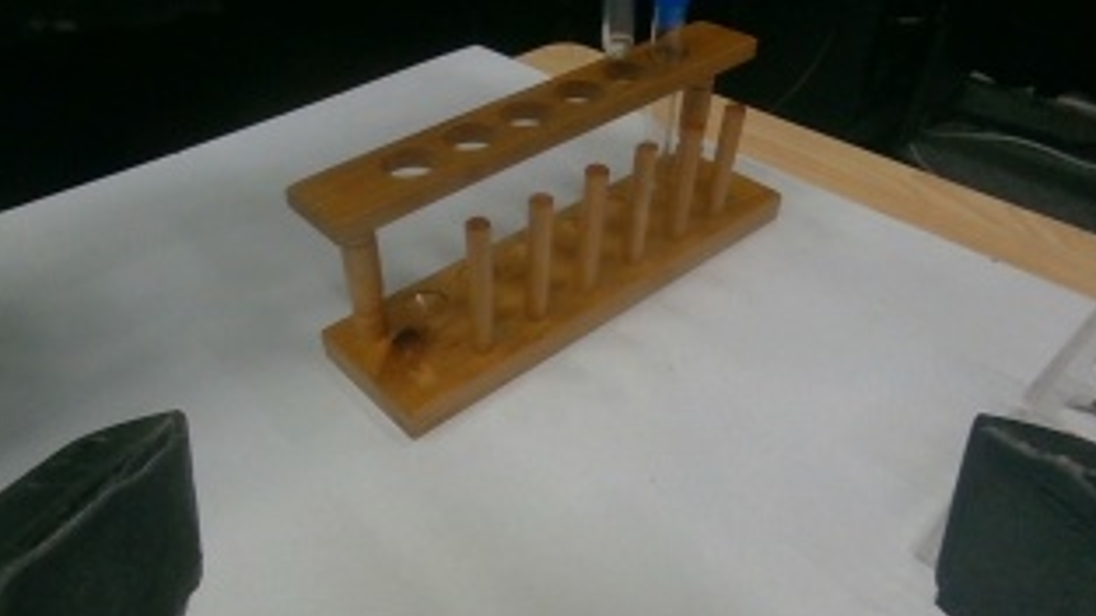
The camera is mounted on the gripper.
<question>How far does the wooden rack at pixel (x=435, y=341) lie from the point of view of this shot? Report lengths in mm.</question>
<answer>321 mm.</answer>
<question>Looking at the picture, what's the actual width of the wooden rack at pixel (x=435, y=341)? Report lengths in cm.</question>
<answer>10.2 cm.</answer>
